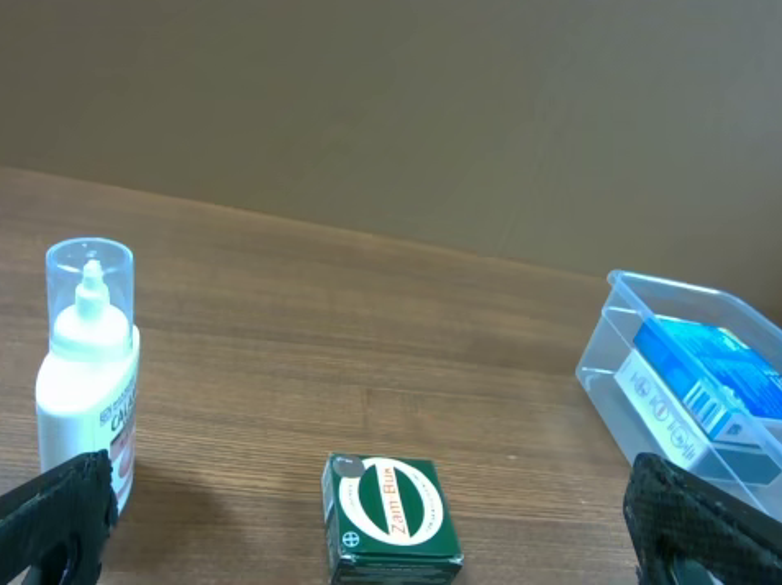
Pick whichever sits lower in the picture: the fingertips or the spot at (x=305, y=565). The spot at (x=305, y=565) is lower in the picture.
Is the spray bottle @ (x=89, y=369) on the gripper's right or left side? From what I can see, left.
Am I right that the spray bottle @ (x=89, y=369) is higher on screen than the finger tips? Yes.
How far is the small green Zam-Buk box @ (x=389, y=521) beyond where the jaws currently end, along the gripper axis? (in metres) Approx. 0.112 metres.
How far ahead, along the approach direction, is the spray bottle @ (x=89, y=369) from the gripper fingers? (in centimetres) 9.3 centimetres from the fingertips.
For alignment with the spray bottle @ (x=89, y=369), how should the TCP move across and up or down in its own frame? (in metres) The gripper should go 0.105 metres left and 0.040 metres down.
